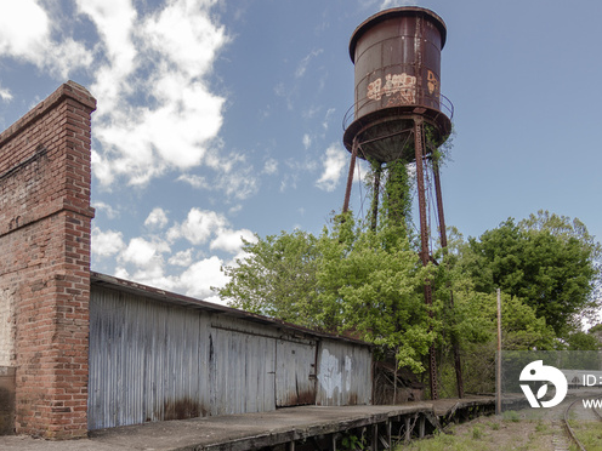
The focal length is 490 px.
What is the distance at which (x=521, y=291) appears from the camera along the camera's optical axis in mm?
32644

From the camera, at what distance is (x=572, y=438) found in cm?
1425

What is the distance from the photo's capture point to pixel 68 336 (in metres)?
5.91

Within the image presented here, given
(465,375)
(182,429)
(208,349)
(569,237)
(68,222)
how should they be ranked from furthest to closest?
(569,237) → (465,375) → (208,349) → (182,429) → (68,222)

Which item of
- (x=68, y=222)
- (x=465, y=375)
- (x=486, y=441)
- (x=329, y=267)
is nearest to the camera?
(x=68, y=222)

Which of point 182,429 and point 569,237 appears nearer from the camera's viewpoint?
point 182,429

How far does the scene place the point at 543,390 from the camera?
111 feet

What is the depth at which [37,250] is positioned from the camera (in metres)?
6.30

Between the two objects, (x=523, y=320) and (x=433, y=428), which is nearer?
(x=433, y=428)

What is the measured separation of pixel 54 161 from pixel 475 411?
20288mm

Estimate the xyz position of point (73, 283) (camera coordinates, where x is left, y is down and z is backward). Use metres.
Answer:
(2.80, 0.70, -6.02)

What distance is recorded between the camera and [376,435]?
11.3 meters

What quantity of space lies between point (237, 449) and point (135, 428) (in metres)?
1.82

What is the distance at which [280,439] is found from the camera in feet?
24.2

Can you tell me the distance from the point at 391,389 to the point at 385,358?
130 cm

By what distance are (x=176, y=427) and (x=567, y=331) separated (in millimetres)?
34050

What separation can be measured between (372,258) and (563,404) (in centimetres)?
1929

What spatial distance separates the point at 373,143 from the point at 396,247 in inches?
186

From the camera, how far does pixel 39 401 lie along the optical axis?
19.4ft

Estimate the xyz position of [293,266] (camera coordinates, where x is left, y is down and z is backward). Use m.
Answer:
(0.35, 1.86, -22.45)

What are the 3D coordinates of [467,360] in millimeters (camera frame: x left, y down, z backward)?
(-9387, 7580, -27540)

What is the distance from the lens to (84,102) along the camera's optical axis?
6.38 meters

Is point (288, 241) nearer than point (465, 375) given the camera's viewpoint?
Yes
